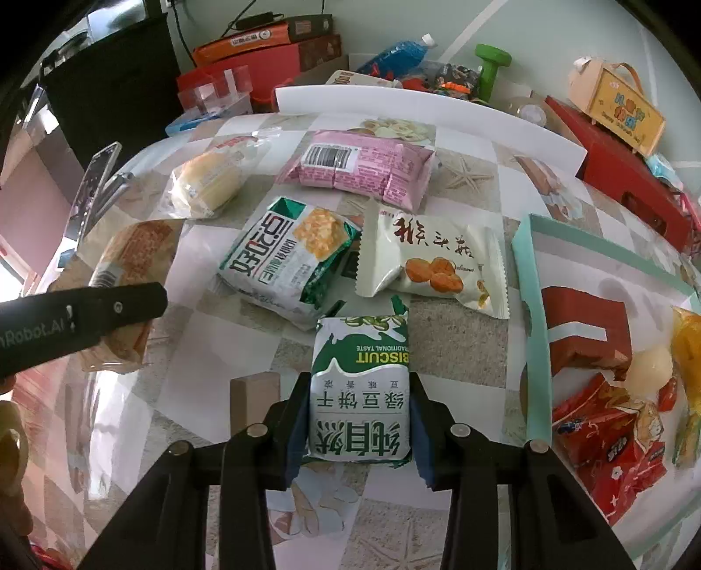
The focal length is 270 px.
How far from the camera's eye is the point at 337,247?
0.443ft

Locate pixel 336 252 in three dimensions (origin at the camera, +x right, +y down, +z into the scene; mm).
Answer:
(-9, -28, 133)

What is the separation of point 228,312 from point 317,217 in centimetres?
7.5

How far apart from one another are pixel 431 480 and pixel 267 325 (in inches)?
4.42

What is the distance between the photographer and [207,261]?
16.5cm

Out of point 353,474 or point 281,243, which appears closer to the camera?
point 353,474

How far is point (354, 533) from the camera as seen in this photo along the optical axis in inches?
3.68

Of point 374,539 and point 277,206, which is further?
point 277,206

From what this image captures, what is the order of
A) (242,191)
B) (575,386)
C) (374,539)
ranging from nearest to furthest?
(374,539) → (575,386) → (242,191)

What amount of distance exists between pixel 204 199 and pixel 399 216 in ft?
0.424

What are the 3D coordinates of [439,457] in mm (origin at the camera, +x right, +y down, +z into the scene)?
(24, 42, 66)

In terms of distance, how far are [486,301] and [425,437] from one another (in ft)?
0.287

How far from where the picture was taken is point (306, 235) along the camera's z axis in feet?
0.453

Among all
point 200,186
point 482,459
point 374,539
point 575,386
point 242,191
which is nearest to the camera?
point 482,459

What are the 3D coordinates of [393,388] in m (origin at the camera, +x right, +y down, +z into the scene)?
(0.015, 0.031, 0.102)

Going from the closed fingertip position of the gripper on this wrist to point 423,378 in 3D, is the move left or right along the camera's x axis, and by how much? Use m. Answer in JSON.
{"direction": "right", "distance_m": 0.033}

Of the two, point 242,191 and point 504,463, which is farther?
point 242,191

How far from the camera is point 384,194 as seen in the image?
0.168 m

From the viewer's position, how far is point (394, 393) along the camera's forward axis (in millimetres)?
102

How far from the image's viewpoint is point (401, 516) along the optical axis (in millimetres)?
97

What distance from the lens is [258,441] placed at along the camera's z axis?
70 mm

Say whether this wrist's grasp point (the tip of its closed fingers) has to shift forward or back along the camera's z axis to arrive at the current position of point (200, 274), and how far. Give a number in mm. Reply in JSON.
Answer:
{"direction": "forward", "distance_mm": 31}

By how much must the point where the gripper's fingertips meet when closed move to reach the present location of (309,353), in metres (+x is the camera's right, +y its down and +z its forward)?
(-0.024, -0.014, 0.006)

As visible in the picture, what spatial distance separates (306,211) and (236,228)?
67 mm

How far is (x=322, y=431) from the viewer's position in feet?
0.311

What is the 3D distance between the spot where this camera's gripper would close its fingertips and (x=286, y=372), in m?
0.036

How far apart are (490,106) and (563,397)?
468 mm
